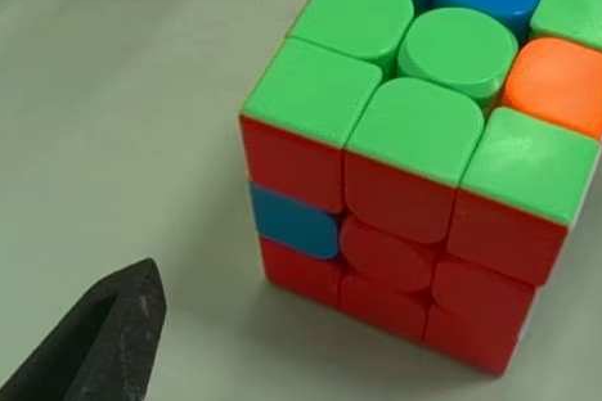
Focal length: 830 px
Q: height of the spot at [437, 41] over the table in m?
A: 0.058 m
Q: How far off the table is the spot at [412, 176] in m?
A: 0.057 m
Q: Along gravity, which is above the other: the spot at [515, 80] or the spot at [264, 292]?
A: The spot at [515, 80]
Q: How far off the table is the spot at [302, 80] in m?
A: 0.058 m
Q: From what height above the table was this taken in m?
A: 0.158 m
